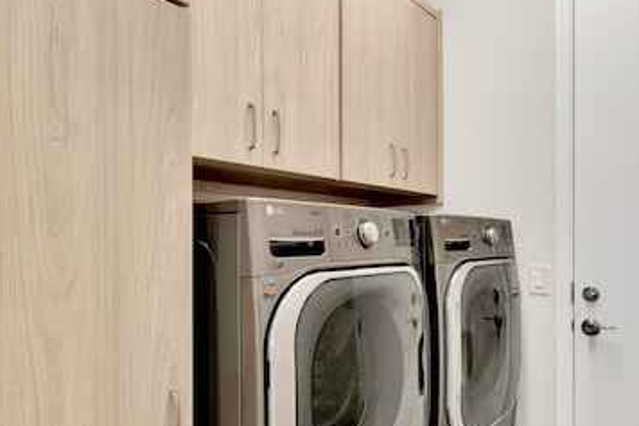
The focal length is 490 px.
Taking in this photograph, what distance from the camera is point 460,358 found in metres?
1.59

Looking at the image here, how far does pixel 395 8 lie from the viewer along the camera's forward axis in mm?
2095

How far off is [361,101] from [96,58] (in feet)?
3.96

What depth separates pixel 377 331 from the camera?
136 centimetres

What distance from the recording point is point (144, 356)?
84 centimetres

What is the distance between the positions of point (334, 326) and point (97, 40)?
797 millimetres

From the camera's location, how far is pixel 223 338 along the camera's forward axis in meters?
1.04

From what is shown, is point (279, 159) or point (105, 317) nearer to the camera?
point (105, 317)

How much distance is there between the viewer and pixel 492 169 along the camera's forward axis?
217 cm

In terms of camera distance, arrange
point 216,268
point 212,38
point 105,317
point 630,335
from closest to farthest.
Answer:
point 105,317, point 216,268, point 212,38, point 630,335

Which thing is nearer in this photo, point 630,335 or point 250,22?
point 250,22

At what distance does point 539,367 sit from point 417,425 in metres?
0.86

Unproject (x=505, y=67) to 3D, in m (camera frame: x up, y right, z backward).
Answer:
(0.62, 0.80, -2.16)

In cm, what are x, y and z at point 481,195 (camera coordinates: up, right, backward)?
(7, 72, -220)

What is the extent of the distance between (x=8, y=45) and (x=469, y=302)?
57.9 inches

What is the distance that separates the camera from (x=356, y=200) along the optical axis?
2394 mm

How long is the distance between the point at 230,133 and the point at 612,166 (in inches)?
56.6

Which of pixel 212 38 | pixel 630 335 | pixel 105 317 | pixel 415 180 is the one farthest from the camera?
pixel 415 180

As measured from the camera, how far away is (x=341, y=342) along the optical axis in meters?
1.25

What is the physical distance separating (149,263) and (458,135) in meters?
1.76

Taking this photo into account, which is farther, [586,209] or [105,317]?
[586,209]

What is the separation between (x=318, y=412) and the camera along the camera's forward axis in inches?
45.5

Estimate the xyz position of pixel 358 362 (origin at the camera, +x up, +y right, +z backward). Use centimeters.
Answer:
(-40, 10, -130)
